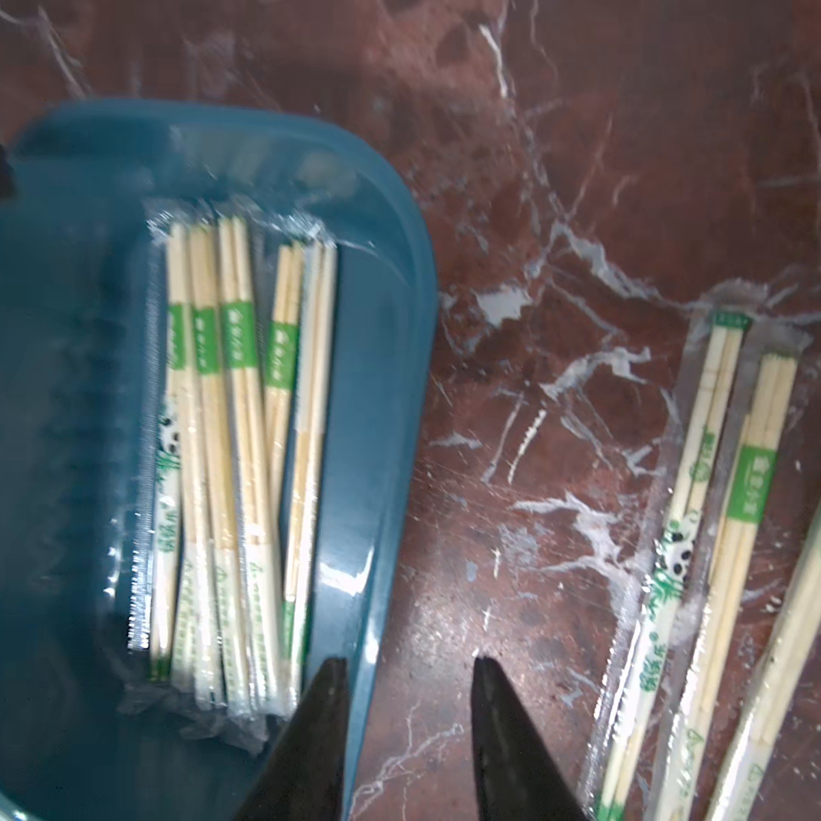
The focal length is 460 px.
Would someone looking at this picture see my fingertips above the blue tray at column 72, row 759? yes
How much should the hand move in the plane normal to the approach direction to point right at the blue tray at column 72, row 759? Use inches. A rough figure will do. left by 6in / down by 5in
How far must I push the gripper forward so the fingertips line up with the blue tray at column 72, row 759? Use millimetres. about 50mm
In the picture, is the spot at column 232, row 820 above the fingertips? no
